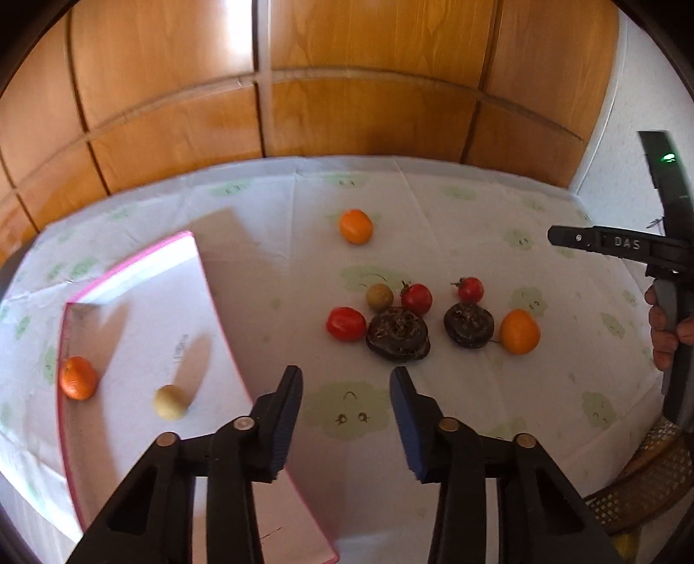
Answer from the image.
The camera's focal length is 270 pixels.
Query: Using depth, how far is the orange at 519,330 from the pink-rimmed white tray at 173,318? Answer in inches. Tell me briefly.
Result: My estimate is 12.1 in.
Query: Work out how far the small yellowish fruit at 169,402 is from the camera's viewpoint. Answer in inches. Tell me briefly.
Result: Looks like 5.7 in.
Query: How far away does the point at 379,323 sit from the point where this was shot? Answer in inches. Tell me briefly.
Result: Its depth is about 8.0 in.
